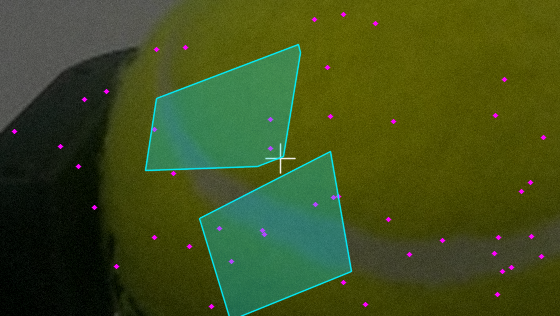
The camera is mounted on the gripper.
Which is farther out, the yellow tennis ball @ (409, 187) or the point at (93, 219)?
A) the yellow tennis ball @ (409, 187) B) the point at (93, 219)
B) the point at (93, 219)
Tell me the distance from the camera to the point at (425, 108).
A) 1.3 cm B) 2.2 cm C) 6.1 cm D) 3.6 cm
C) 6.1 cm
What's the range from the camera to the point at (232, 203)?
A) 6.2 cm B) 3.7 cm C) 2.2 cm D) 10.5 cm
A) 6.2 cm
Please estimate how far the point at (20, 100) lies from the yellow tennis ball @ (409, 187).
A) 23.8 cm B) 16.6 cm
B) 16.6 cm
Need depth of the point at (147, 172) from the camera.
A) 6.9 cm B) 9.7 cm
A) 6.9 cm
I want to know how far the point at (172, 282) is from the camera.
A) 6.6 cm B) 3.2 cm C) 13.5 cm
A) 6.6 cm
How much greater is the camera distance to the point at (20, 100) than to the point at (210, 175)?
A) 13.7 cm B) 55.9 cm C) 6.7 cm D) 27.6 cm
A) 13.7 cm
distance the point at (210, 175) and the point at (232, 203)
0.4 cm
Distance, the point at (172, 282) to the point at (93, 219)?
2.2 cm
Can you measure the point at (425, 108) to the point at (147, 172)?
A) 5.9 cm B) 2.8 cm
B) 2.8 cm
